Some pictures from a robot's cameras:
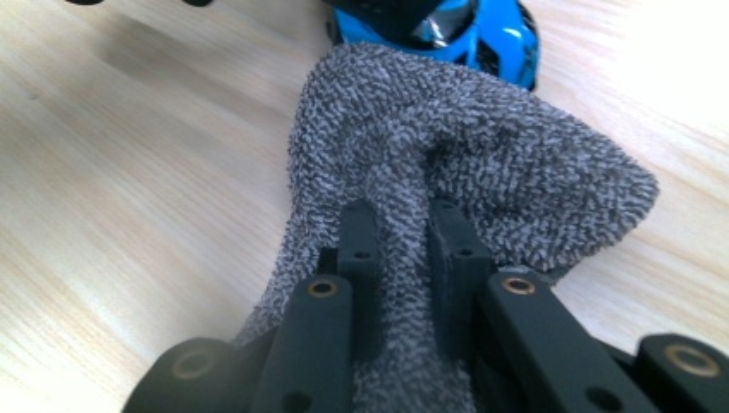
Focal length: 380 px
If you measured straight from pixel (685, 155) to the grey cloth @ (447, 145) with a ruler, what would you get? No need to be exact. 10 cm
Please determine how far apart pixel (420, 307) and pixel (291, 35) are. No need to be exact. 13 cm
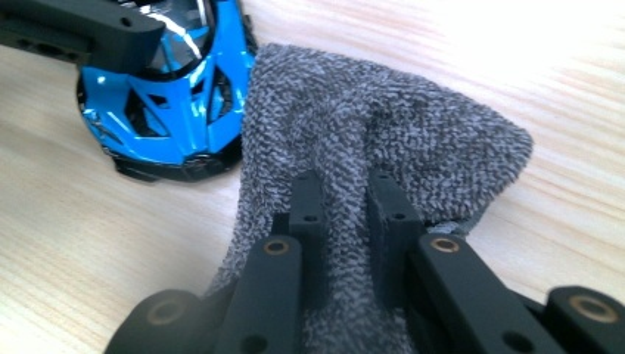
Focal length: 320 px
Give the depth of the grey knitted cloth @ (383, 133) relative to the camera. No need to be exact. 9 cm
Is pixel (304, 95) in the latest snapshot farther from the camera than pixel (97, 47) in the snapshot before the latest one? No
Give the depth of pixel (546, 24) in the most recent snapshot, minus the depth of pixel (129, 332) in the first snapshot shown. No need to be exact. 4 cm
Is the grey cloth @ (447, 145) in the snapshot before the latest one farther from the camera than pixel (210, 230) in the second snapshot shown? No
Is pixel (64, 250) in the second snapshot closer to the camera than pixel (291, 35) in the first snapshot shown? Yes
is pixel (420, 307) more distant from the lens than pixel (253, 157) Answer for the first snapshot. No
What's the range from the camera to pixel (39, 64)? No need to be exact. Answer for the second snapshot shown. 14 cm
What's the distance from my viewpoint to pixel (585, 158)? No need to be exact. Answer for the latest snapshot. 13 cm
